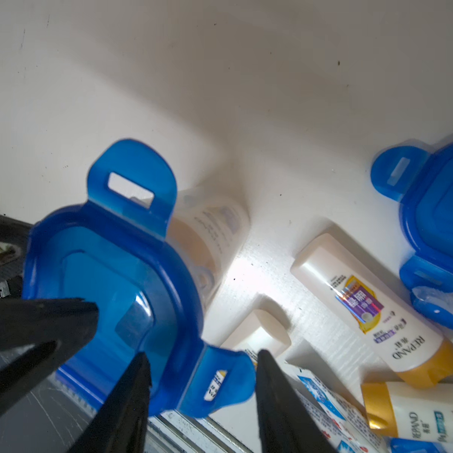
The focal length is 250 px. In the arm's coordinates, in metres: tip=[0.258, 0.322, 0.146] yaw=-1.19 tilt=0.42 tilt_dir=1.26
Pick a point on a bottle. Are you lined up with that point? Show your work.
Bottle: at (404, 338)
Going straight down, the gripper lands at: (199, 366)
Error right in the image: about 0.109 m
Error up in the image: about -0.039 m (measured in the arm's xy plane; from this camera angle, the point appears above the landing spot)
Image right, in the arm's axes = (cos(yaw), sin(yaw)) = (cos(-1.19), sin(-1.19)) = (0.372, -0.928)
Image up, in the arm's axes = (-sin(yaw), cos(yaw)) = (0.928, 0.372)
Move = error right * image right + error up * image up = 0.109 * (0.372, -0.928) + (-0.039) * (0.928, 0.372) = (0.004, -0.116) m
New position = tip + move = (0.258, 0.322) + (0.004, -0.116) = (0.262, 0.206) m
Distance to move = sqrt(0.004^2 + (-0.116)^2) = 0.116 m
Lined up (within 0.02 m)? 0.116 >= 0.02, so no
